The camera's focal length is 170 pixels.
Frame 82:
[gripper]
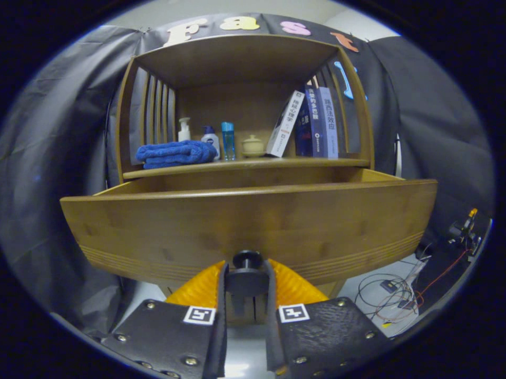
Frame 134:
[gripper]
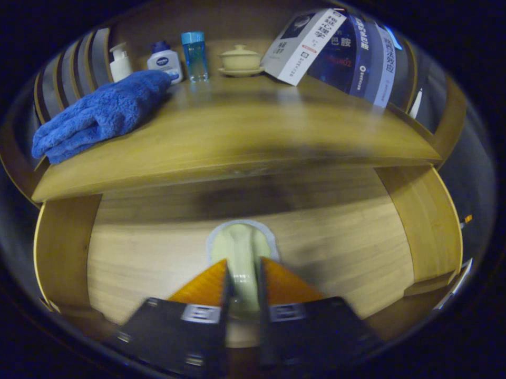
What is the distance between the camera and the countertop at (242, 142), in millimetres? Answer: The range from the camera to the countertop at (242, 142) is 116 mm.
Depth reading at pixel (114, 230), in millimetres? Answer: Seen from the camera, pixel (114, 230) lies at a depth of 175 mm.
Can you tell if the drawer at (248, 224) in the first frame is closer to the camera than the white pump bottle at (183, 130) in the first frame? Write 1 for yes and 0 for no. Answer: 1
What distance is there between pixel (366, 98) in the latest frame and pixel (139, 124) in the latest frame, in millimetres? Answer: The Euclidean distance from pixel (366, 98) in the latest frame to pixel (139, 124) in the latest frame measures 335 mm.
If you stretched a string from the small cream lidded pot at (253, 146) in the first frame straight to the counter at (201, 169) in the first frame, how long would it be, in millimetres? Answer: The distance of the small cream lidded pot at (253, 146) in the first frame from the counter at (201, 169) in the first frame is about 267 mm.
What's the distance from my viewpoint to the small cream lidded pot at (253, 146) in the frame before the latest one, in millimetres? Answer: As far as I can tell, the small cream lidded pot at (253, 146) in the frame before the latest one is 533 mm from the camera.
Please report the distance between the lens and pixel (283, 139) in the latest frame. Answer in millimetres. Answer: The range from the camera to pixel (283, 139) in the latest frame is 118 mm.
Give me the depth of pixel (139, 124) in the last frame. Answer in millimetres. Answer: Looking through the camera, pixel (139, 124) in the last frame is about 145 mm away.
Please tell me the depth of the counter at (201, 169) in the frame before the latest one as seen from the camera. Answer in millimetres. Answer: The camera sees the counter at (201, 169) in the frame before the latest one at a depth of 312 mm.
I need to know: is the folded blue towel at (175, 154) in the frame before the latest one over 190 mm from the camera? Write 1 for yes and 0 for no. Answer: 1
